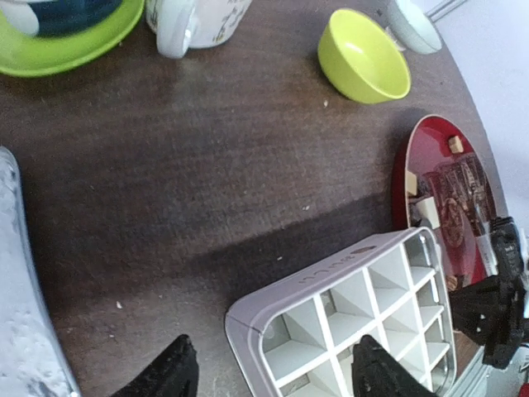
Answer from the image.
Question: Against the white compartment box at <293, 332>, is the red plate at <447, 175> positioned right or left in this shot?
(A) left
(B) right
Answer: B

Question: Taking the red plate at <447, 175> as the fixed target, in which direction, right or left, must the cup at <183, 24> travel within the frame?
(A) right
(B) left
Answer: A

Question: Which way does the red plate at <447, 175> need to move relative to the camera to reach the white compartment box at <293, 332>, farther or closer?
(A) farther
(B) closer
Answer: B

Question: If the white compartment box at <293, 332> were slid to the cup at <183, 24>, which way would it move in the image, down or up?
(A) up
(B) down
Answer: A

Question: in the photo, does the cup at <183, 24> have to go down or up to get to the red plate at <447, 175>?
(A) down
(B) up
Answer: A

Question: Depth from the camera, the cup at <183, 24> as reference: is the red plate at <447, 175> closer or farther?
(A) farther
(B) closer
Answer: A

